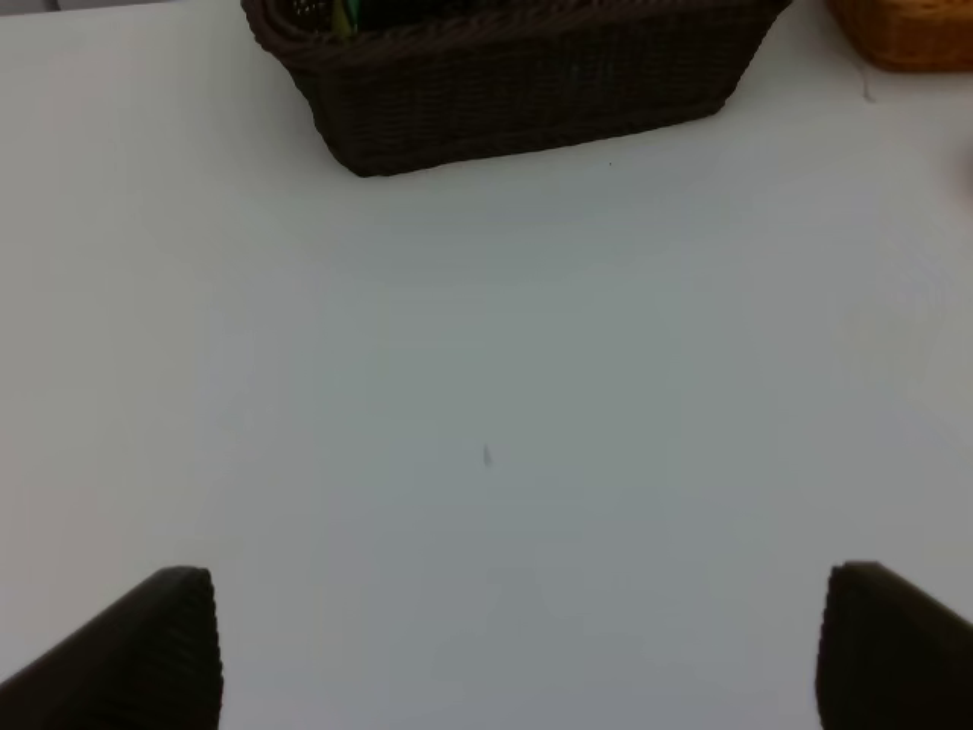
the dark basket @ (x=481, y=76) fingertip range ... 39.6 centimeters
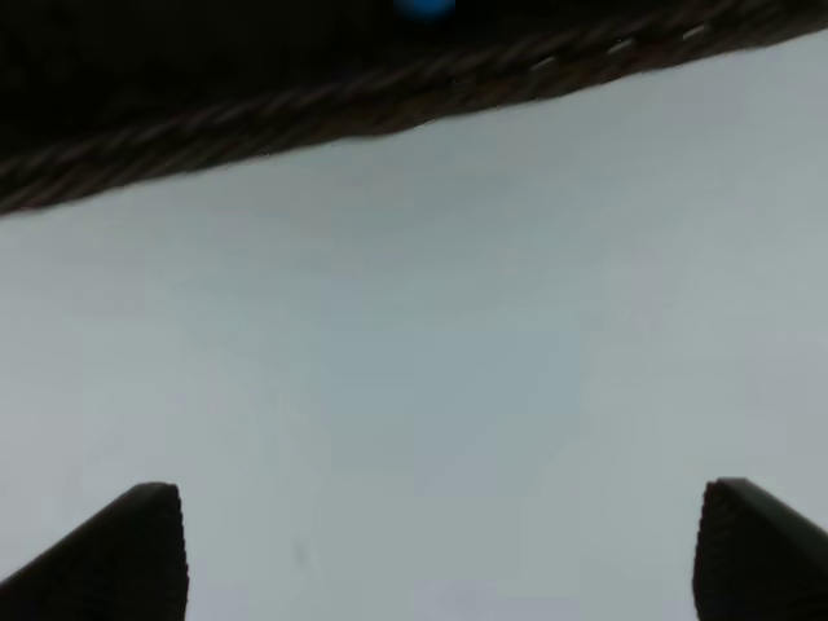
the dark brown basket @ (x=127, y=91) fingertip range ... 21.8 centimeters
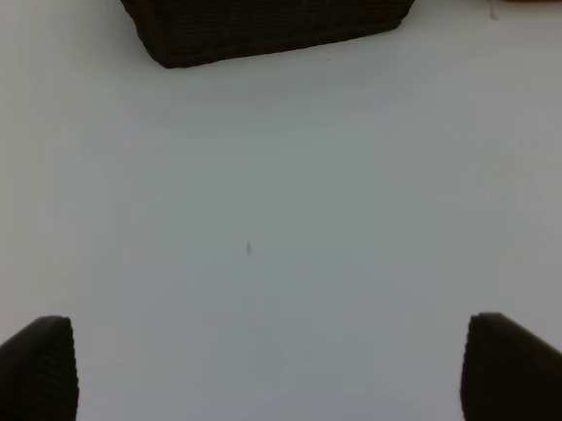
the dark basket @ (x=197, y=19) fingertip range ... 39.4 centimeters
